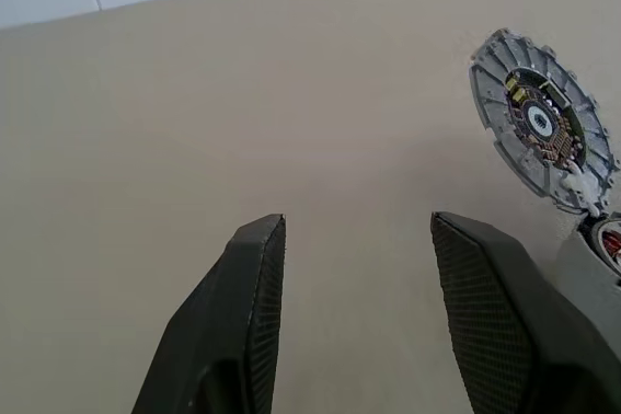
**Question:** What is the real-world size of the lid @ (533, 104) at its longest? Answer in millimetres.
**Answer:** 90 mm

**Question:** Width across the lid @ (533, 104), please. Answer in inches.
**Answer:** 1.9 in

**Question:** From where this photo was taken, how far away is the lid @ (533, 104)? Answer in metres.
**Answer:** 0.197 m

